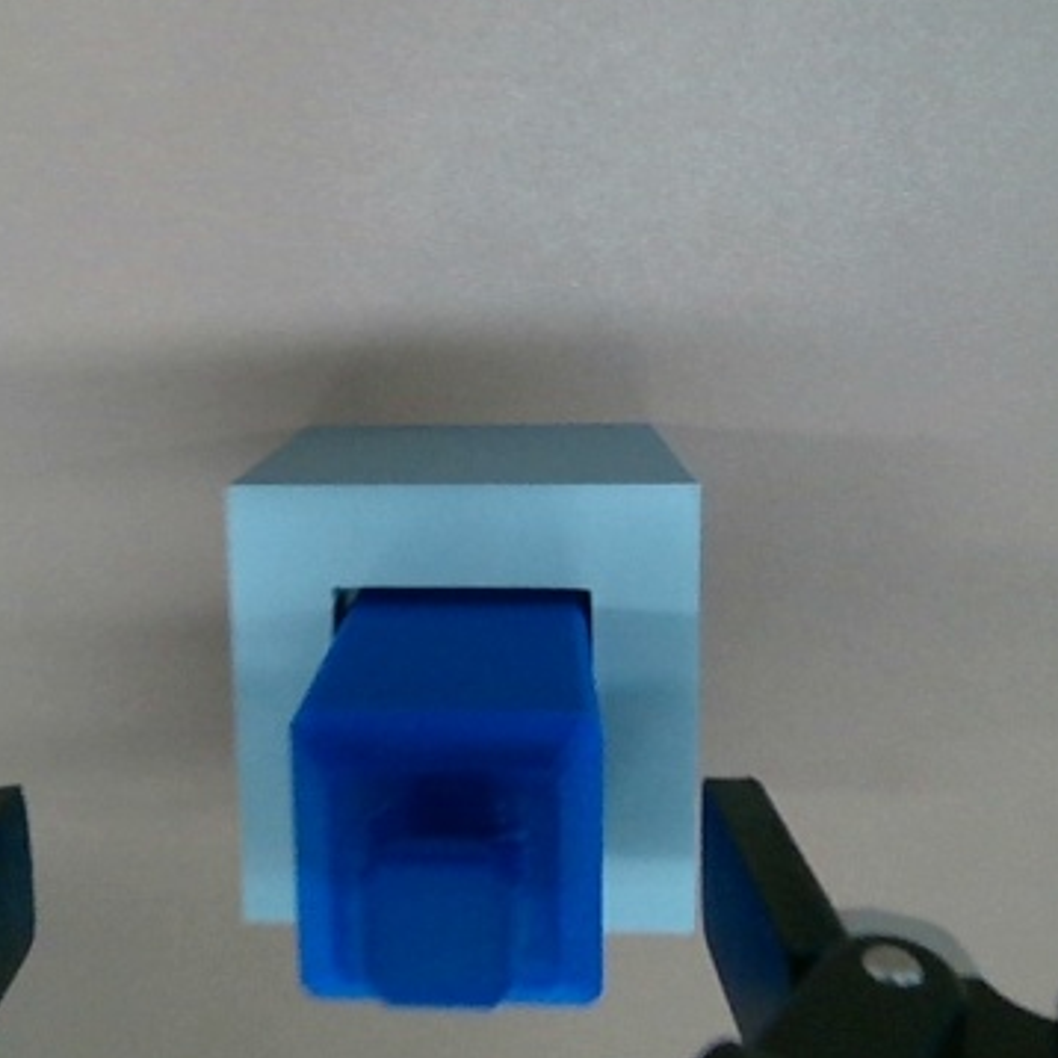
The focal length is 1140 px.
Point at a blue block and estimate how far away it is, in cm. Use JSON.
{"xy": [444, 734], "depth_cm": 16.5}
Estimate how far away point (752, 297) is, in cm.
28.6
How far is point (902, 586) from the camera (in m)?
0.292
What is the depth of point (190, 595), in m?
0.303
